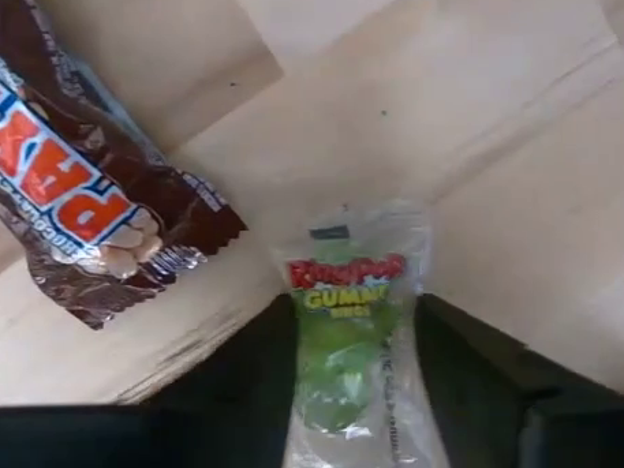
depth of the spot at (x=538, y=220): 4.2 in
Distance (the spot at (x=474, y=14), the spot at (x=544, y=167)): 1.5 in
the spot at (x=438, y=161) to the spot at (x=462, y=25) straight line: 1.2 in
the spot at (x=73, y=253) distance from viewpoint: 3.4 in
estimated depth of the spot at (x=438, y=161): 4.0 in
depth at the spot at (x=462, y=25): 3.8 in
